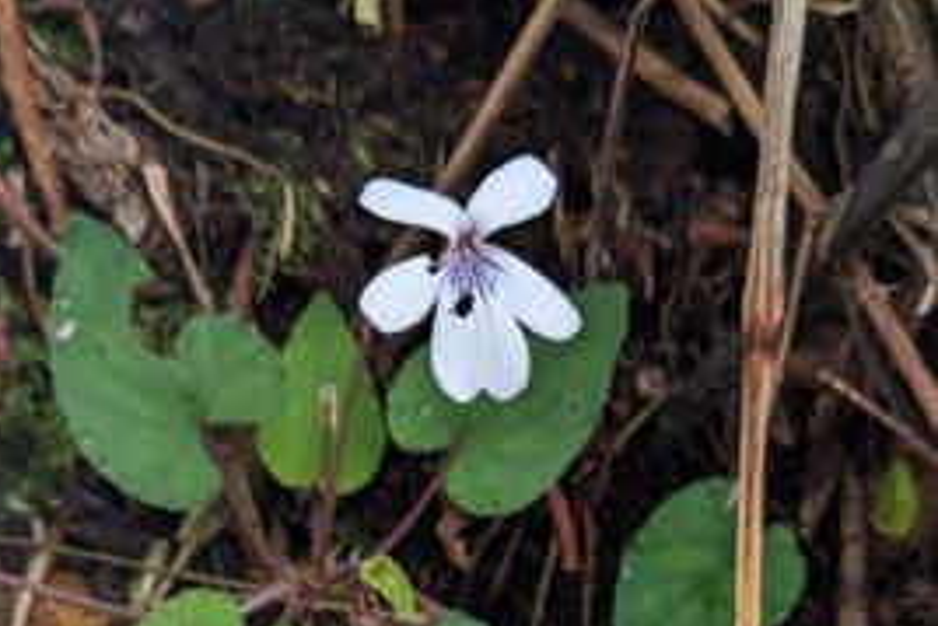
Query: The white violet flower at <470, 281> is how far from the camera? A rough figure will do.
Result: 29 centimetres.
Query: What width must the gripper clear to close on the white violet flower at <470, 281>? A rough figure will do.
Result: 2 centimetres.
